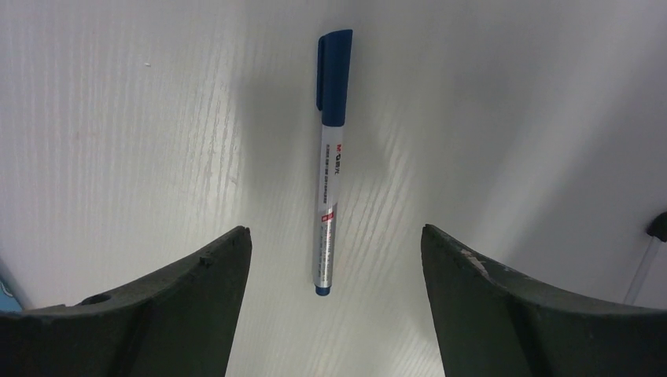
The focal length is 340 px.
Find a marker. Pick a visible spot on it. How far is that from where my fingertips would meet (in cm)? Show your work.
Where the fingertips would meet: at (334, 232), depth ≈ 14.9 cm
Marker: at (330, 157), depth ≈ 16.5 cm
Forward = object depth − fingertip depth = 16.5 − 14.9 = 1.6 cm
Right of the fingertips ≈ -0.2 cm
Down from the fingertips ≈ -3.4 cm
Total distance = √(forward² + right² + down²) = √(1.6² + (-0.2)² + (-3.4)²) = 3.8 cm
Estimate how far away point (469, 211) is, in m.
0.192
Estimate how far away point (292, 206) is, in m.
0.181
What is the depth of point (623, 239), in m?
0.211
